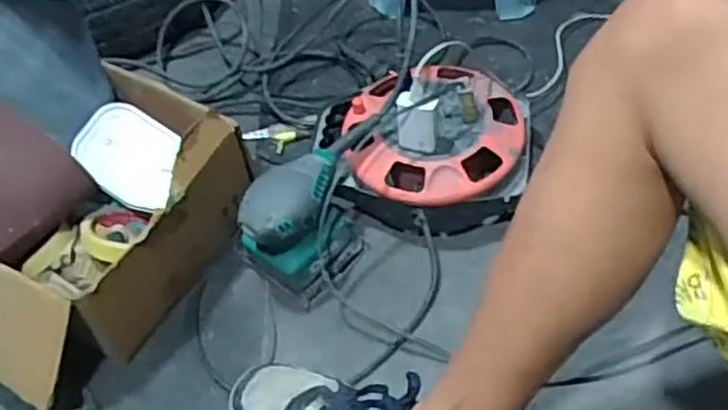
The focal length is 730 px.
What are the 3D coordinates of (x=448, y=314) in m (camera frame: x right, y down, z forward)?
(0.090, 0.116, 0.770)

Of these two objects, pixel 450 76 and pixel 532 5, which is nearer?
pixel 450 76

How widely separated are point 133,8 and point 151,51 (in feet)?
0.245

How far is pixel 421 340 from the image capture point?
2.460ft

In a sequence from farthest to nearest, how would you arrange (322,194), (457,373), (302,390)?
1. (322,194)
2. (302,390)
3. (457,373)

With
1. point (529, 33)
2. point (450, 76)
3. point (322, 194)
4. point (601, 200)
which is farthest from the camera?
point (529, 33)

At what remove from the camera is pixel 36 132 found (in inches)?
28.63

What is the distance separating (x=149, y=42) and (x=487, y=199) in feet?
1.823

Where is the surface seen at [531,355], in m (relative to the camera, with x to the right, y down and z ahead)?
(0.121, 0.109, 0.526)

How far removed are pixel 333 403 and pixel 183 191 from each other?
0.253 metres

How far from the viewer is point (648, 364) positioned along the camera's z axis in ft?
2.358

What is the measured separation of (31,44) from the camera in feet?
2.821

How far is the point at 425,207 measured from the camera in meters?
0.786

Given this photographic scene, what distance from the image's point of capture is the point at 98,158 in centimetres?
75.8

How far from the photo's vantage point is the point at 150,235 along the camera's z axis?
0.704m

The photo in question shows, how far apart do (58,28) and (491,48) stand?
554 millimetres

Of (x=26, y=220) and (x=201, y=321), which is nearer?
(x=26, y=220)

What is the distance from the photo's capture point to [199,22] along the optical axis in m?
1.067

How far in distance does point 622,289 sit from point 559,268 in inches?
2.07

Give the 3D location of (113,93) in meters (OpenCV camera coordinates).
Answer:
(-0.292, -0.130, 0.849)

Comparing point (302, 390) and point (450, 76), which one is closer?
point (302, 390)

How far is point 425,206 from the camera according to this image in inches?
30.95

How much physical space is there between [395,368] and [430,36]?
1.734 feet
